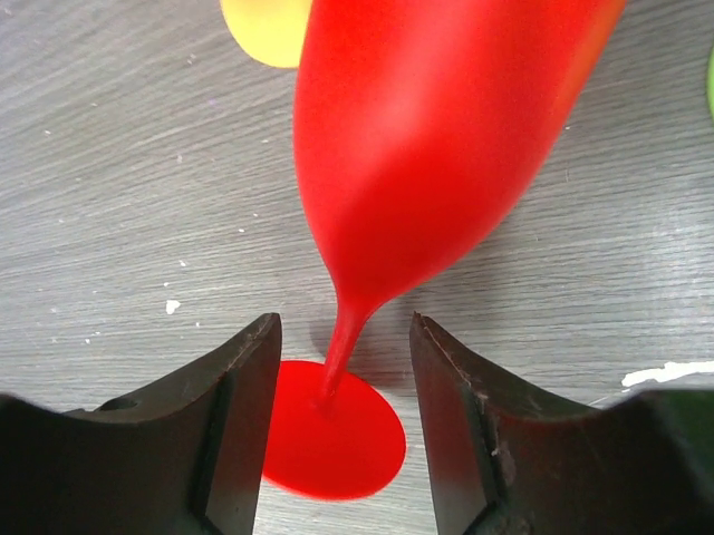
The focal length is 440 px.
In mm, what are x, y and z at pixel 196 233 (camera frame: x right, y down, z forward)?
(-81, -20, 229)

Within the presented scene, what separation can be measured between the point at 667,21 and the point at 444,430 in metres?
0.15

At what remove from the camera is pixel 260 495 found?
247mm

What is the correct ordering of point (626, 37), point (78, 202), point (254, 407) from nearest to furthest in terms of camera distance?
point (254, 407) → point (626, 37) → point (78, 202)

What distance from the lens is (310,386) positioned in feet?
0.58

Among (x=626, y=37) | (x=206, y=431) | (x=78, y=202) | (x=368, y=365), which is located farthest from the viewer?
(x=78, y=202)

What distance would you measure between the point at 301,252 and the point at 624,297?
133 millimetres

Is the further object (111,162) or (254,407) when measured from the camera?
(111,162)

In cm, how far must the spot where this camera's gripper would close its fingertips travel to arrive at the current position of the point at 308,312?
6.5

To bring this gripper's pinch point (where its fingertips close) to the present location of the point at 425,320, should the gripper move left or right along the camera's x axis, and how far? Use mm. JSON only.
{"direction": "right", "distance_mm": 25}

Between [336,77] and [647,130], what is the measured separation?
0.11 metres

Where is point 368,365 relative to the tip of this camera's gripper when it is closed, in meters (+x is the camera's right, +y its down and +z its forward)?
(0.010, 0.025, 0.055)

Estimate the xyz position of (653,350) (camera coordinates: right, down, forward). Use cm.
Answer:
(11.0, 2.8, 15.7)

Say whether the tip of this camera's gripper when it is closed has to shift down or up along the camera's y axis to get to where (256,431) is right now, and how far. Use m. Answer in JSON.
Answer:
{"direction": "down", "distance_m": 0.023}

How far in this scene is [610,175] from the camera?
0.499 ft

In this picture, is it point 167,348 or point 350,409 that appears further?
point 167,348

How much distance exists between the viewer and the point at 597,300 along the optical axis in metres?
0.16

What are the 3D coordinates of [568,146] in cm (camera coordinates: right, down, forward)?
(7.8, -4.5, 15.5)

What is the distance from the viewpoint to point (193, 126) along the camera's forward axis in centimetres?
21.7

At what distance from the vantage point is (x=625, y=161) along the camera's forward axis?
0.491 ft

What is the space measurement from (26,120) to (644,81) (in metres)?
0.32

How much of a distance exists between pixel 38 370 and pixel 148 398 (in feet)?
0.99

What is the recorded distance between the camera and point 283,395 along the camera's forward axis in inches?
6.74

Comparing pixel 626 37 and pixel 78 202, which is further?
pixel 78 202

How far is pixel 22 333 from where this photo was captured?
309 millimetres

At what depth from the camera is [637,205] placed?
0.495ft

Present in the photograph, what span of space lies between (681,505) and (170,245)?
241 millimetres
